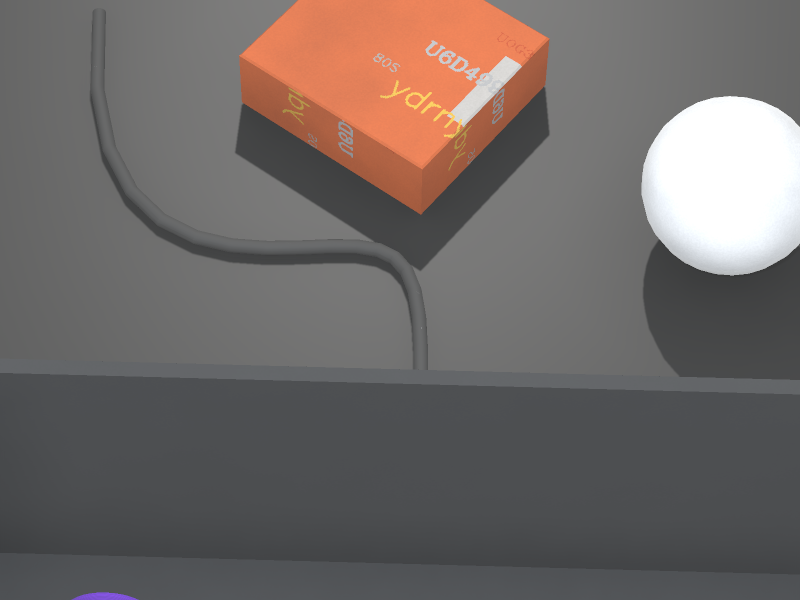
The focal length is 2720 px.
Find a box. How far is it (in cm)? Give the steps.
Pixel: (395, 85)
Opposite edges: (292, 5), (497, 134)
Apparent size = √((497 − 292)² + (134 − 5)²) = 242 px
Physical size ≈ 9.5 cm
Depth = focal length × physical size ÷ apparent size = 2720 × 9.5 ÷ 242 = 106.8 cm
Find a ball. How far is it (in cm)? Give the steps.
Pixel: (725, 185)
Opposite edges: (720, 97), (720, 273)
Apparent size = 273 − 97 = 176 px
Physical size ≈ 6.5 cm
Depth = focal length × physical size ÷ apparent size = 2720 × 6.5 ÷ 176 = 100.5 cm
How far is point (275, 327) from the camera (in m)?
1.018
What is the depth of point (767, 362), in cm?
101.2
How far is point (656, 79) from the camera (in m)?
1.088
